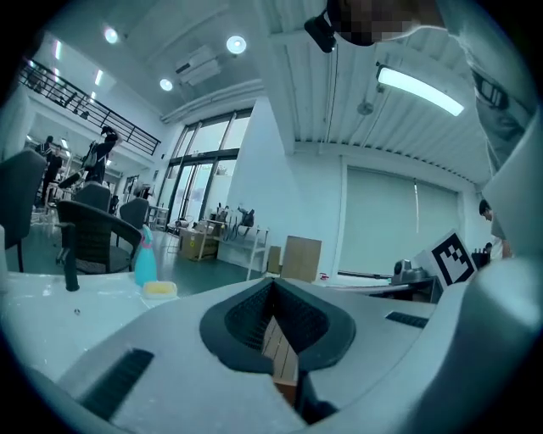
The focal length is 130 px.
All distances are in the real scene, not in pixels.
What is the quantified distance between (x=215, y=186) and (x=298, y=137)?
235.9cm

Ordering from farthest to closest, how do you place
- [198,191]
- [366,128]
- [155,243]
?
1. [198,191]
2. [155,243]
3. [366,128]

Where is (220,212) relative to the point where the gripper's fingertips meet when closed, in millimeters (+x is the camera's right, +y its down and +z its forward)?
(-849, -90, 1913)

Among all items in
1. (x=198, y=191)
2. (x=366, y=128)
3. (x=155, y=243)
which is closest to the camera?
(x=366, y=128)

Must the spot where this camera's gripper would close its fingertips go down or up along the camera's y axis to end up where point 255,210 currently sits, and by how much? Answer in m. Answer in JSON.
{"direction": "up", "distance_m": 0.131}

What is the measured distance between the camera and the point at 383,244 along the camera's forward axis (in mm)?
1947

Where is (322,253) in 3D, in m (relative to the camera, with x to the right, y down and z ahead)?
(0.892, 0.671, 2.087)

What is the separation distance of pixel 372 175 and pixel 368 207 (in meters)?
0.690

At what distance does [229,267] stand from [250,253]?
437 mm

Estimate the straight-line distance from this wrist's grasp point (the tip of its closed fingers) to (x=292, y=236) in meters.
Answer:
2.187

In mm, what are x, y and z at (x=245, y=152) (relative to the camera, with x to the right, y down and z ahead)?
(-603, -1467, 2803)

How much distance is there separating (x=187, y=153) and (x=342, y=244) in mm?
5364

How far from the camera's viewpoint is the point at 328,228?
2.127 meters

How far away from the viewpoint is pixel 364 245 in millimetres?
2048

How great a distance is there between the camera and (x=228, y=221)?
72.33 inches

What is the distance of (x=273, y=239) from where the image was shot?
2.336m

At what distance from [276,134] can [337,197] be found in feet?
6.450

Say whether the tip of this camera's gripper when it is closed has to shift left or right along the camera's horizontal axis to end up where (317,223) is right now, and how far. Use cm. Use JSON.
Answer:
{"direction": "right", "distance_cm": 81.2}

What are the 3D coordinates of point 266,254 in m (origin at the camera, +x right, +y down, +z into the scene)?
(-0.081, 0.717, 2.217)

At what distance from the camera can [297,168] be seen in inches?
95.81

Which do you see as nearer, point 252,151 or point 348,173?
point 348,173

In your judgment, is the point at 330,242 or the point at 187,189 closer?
the point at 330,242

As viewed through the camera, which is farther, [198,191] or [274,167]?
[198,191]

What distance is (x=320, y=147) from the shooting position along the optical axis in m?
2.214

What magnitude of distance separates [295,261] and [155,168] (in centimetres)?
582.1

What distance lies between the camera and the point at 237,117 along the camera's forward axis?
11.615 ft

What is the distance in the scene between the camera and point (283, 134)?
1.982 metres
